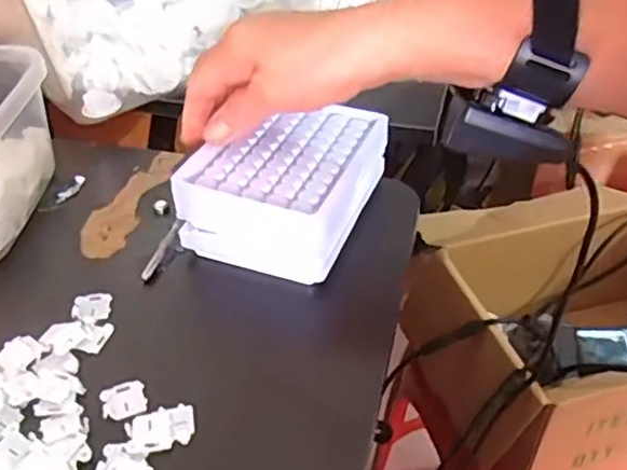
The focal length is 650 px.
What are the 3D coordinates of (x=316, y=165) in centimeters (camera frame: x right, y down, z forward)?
(0.2, -4.4, 41.1)

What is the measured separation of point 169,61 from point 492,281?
0.416 m

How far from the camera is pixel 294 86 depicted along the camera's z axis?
1.173ft

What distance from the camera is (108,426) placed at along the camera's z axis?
0.318 metres

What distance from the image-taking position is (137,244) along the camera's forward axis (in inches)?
17.01

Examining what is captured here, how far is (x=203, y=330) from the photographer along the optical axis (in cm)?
37.4

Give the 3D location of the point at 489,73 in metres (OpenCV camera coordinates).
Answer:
(0.094, -0.087, 0.355)

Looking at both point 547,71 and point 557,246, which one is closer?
point 547,71

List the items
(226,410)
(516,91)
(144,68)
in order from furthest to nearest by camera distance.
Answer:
(144,68) > (516,91) > (226,410)

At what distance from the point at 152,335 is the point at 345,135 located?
18.3 cm

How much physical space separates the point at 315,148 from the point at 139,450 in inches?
8.49

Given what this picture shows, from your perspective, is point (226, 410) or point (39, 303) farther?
point (39, 303)

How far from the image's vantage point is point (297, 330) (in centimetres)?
37.7

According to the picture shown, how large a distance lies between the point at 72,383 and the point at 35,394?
0.061 feet

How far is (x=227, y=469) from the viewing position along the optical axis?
302 millimetres

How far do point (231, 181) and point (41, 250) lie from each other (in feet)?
0.459

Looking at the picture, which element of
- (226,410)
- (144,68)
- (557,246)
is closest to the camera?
(226,410)

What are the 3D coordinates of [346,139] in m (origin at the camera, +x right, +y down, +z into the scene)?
(0.022, -0.063, 0.434)

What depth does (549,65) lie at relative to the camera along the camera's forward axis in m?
0.339

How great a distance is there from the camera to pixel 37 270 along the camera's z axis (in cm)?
40.8

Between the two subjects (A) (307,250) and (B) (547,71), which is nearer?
(B) (547,71)

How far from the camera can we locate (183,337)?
36.8 cm

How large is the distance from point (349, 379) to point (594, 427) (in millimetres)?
319
